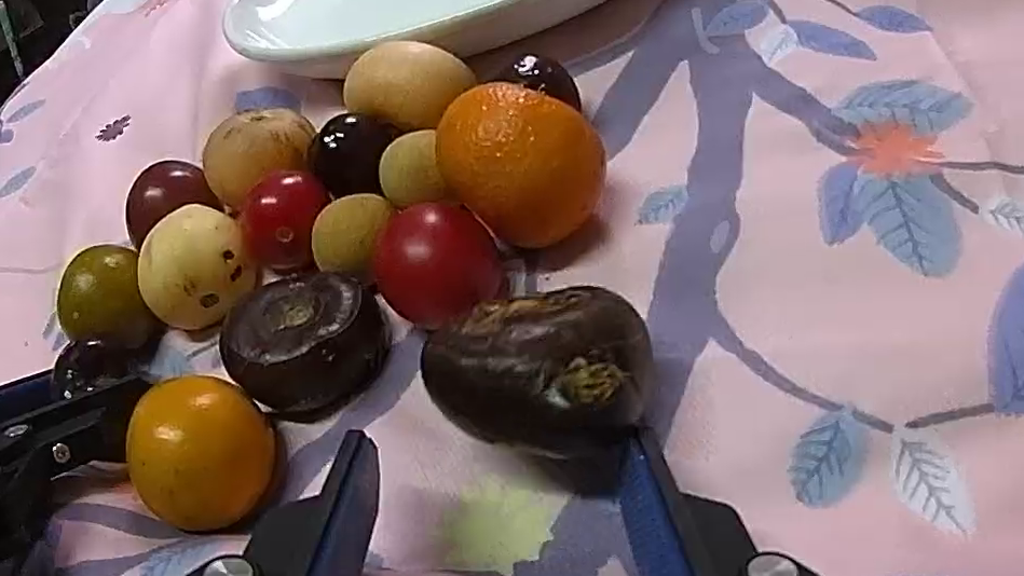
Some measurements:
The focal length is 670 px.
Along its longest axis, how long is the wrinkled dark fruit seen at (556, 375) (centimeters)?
4.2 centimeters
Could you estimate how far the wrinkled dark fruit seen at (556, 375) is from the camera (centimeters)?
11.1 centimeters
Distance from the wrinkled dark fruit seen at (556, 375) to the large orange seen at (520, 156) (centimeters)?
6.2 centimeters
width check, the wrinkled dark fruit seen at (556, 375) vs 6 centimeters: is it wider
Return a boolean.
False
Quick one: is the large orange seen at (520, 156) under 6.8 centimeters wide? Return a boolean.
True
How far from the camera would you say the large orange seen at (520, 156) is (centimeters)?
15.3 centimeters
